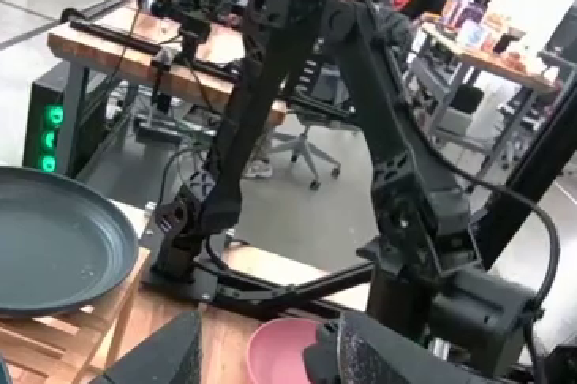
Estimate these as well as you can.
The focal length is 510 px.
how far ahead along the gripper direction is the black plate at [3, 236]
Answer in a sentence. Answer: To be level with the black plate at [3, 236], the gripper must still advance 12.1 inches.
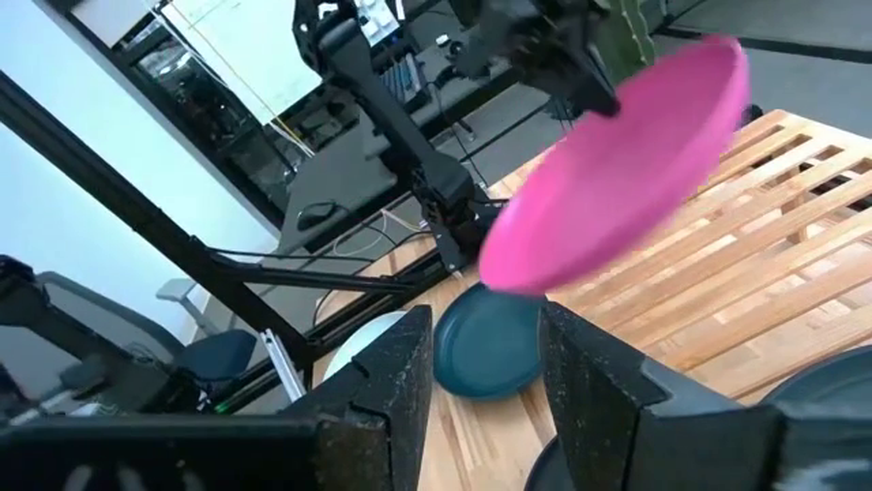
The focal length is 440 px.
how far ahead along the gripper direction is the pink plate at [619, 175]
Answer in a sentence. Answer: To be level with the pink plate at [619, 175], the gripper must still advance 7.7 inches.
